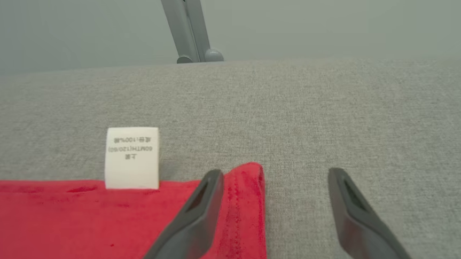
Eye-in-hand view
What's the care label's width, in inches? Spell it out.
One inch.
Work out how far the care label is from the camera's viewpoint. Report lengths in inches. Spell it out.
Five inches.
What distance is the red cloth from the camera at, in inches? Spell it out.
Five inches.
